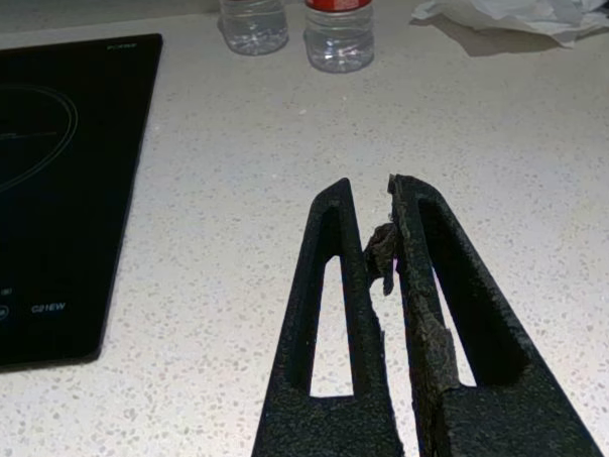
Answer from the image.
measured depth of the spot at pixel (258, 219) - 47 centimetres.
distant one of the spot at pixel (125, 28), the spot at pixel (350, 52) - The spot at pixel (125, 28).
farther one between the spot at pixel (26, 364) and the spot at pixel (172, 192) - The spot at pixel (172, 192).
camera range to the spot at pixel (557, 264) - 41 centimetres.
camera range to the spot at pixel (159, 72) - 64 centimetres.
